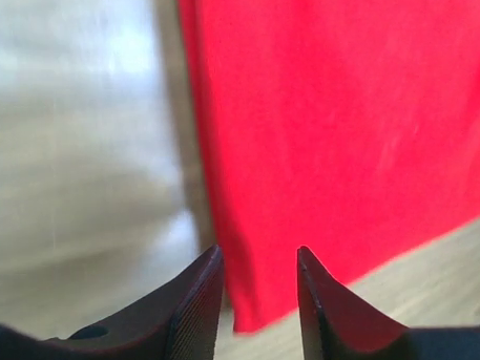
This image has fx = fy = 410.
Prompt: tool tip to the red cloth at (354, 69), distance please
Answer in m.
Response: 0.118

